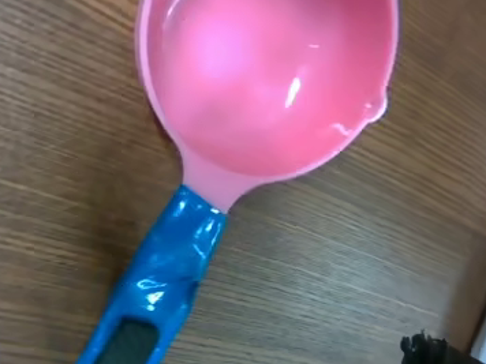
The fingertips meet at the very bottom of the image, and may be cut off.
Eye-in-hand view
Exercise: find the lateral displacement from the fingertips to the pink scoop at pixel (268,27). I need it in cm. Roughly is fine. 2 centimeters right.
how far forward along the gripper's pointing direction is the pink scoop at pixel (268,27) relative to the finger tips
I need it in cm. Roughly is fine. Around 8 centimeters.
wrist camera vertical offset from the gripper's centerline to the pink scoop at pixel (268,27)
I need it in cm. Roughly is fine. 6 centimeters up.
